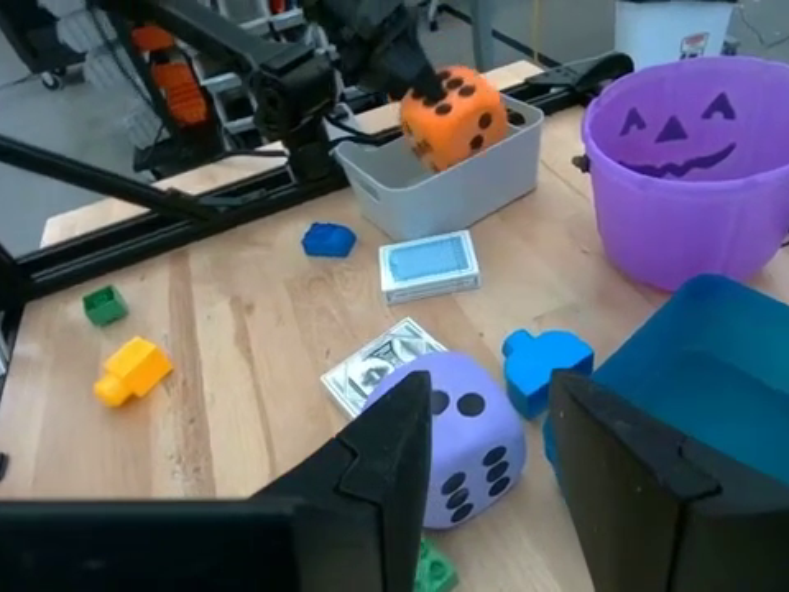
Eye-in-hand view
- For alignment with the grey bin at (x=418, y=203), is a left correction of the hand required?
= yes
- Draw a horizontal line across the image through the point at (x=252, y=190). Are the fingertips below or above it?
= below
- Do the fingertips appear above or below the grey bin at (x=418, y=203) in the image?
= below
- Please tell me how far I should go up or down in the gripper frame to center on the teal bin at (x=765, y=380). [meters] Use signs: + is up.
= -0.133
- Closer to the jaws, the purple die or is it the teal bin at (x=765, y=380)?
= purple die
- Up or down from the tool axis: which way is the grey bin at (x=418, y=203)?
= down
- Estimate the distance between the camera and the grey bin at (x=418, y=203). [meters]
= 0.505
